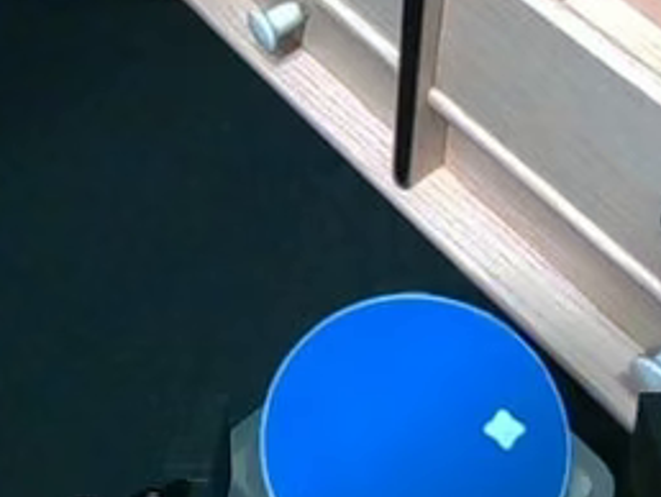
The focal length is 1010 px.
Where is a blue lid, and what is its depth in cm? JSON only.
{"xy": [418, 444], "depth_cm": 17.3}
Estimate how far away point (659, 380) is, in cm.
21.4
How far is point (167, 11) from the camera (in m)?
0.309
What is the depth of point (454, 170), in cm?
26.3
